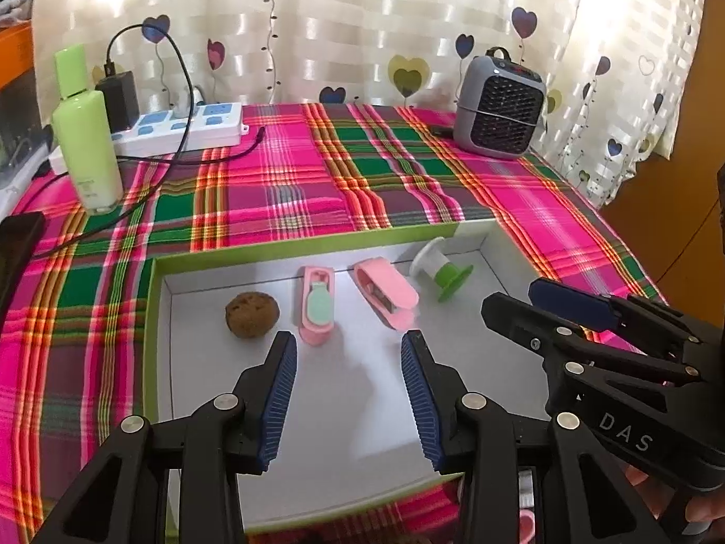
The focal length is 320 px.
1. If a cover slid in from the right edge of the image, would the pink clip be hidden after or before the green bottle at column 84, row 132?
before
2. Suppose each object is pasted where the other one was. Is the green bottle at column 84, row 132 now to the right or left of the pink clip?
right
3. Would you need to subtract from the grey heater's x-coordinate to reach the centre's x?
yes
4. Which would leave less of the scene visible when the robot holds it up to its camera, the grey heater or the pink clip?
the grey heater
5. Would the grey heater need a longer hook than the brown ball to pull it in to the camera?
yes
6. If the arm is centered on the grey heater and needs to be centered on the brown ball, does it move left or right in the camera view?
left
